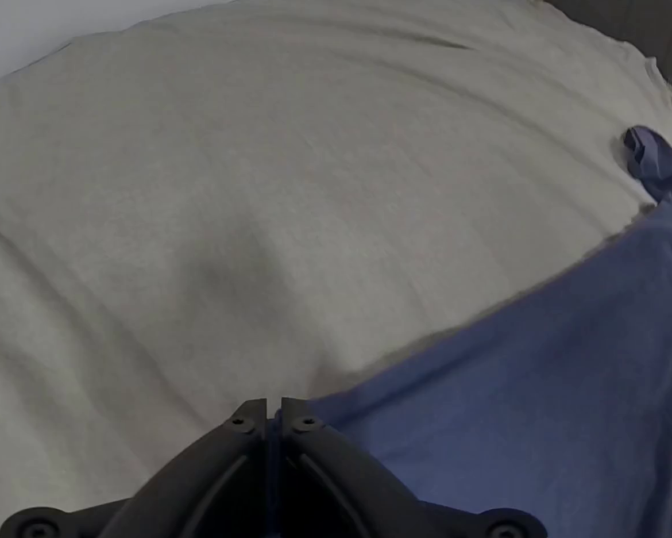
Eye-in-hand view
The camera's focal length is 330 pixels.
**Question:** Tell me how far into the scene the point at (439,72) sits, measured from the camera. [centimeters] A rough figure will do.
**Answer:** around 29 centimeters

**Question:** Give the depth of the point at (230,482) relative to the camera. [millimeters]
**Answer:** around 62 millimeters

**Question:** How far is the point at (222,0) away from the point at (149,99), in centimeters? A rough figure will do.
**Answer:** around 55 centimeters

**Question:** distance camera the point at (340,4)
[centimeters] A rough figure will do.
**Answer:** around 43 centimeters

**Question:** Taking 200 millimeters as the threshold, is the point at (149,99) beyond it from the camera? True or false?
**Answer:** true

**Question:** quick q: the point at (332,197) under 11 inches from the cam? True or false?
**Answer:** true

